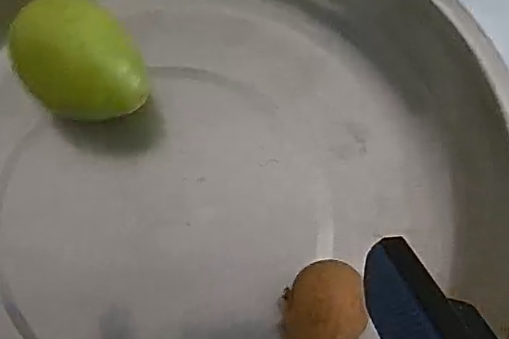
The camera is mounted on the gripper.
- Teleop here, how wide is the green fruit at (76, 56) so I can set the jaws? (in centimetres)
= 3.7
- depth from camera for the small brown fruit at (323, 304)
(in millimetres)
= 142
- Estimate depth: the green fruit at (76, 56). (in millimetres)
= 172
